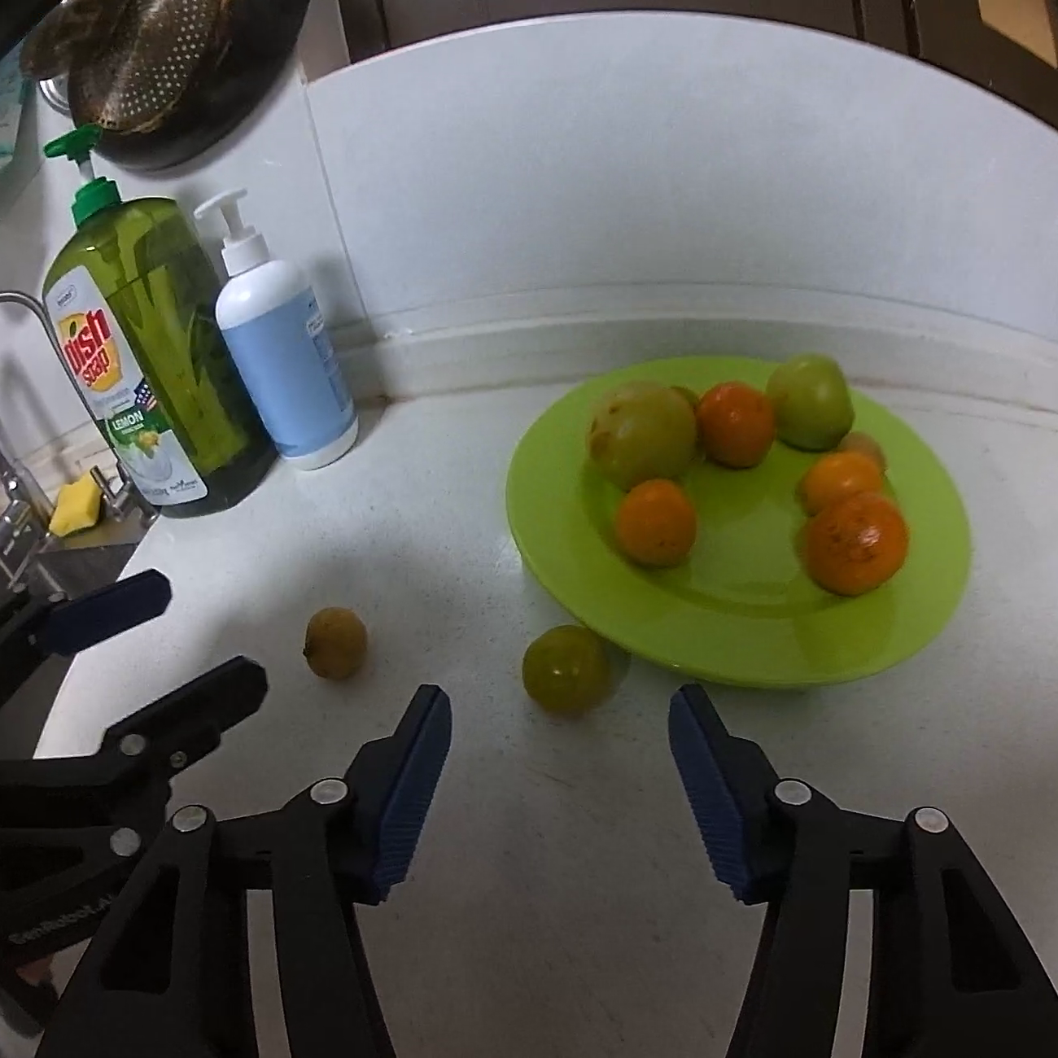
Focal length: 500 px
| further back: the green plate or the green dish soap bottle at [153, 358] | the green dish soap bottle |
| the small green fruit at [566, 671] width across | 1.2 in |
| the small brown fruit at [336, 642] camera depth | 6.9 in |
| more distant: the small green fruit at [566, 671] or the white-and-blue pump bottle at [283, 366] | the white-and-blue pump bottle |
